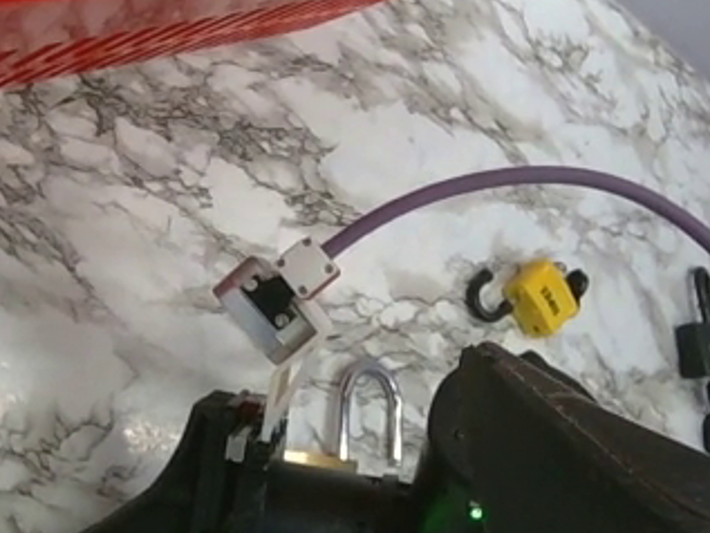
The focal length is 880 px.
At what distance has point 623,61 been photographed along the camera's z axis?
2.754 ft

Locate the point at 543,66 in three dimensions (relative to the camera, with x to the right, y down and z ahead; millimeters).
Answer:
(152, -165, 740)

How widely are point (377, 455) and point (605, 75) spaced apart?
0.449 metres

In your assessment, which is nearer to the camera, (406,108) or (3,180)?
(3,180)

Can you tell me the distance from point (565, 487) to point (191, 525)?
0.257 meters

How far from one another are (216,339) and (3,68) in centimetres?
19.4

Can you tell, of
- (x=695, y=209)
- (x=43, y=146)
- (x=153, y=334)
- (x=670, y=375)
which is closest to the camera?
(x=43, y=146)

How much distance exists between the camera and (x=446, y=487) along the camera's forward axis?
29.8 centimetres

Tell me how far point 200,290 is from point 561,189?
370mm

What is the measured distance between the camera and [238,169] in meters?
0.491

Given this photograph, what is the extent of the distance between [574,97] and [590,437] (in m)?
0.702

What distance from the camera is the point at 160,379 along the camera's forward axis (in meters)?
0.433

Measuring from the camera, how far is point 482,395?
0.138 metres

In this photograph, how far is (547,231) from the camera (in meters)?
0.701

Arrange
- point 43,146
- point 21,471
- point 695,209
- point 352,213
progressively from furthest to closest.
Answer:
point 695,209 → point 352,213 → point 43,146 → point 21,471

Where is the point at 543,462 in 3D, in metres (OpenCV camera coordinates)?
(0.022, 0.024, 0.110)

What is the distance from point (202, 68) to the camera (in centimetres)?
48.4

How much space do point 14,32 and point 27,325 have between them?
0.564ft

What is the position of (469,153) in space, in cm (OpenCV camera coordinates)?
(8.1, -8.2, 64.7)

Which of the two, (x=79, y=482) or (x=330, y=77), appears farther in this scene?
(x=330, y=77)

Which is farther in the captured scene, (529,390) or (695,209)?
(695,209)

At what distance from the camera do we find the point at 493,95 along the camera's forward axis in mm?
682

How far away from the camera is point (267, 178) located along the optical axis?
506 millimetres
